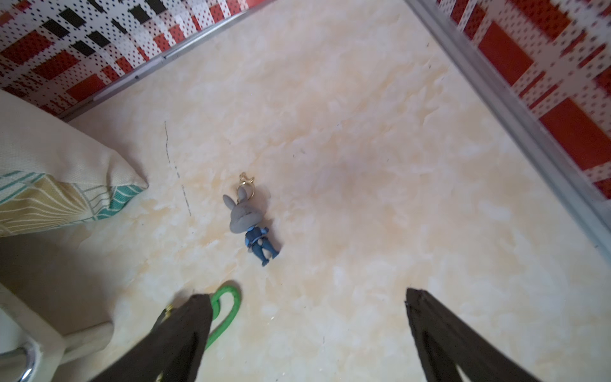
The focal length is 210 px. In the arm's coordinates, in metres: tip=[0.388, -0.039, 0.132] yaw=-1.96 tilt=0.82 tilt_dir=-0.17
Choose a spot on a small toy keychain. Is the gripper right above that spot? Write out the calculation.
Small toy keychain: pixel (247, 215)
Going straight down, the gripper lands at: (335, 286)
Error right in the image ≈ -0.084 m
Error up in the image ≈ 0.061 m
Image right, in the arm's axes = (cos(yaw), sin(yaw)) = (cos(-1.96), sin(-1.96)) = (-0.379, -0.925)
Image up, in the arm's axes = (-sin(yaw), cos(yaw)) = (0.925, -0.379)
Move = error right × image right + error up × image up = -0.084 × (-0.379, -0.925) + 0.061 × (0.925, -0.379) = (0.088, 0.055) m
Goal = tip + move = (0.388, -0.039) + (0.088, 0.055) = (0.476, 0.016) m
Distance to move = √(0.088² + 0.055²) = 0.104 m
Lined up (within 0.02 m)? 0.104 ≥ 0.02, so no
